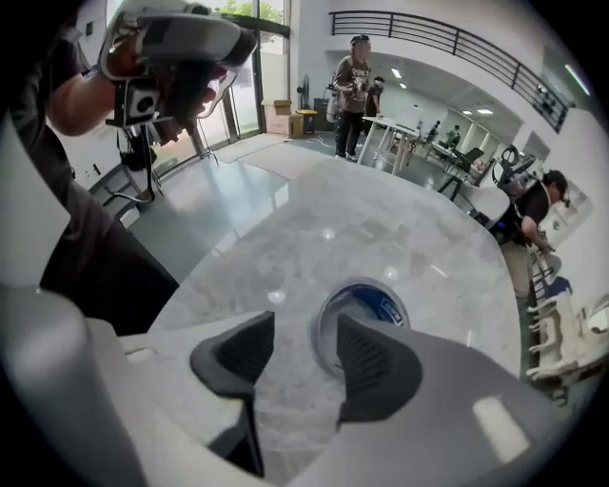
camera-to-surface at (383, 153) distance	159.2 centimetres
camera distance the surface at (384, 199) minus the surface at (248, 229)	6.3 centimetres
range to the surface at (279, 136)	283.3 centimetres
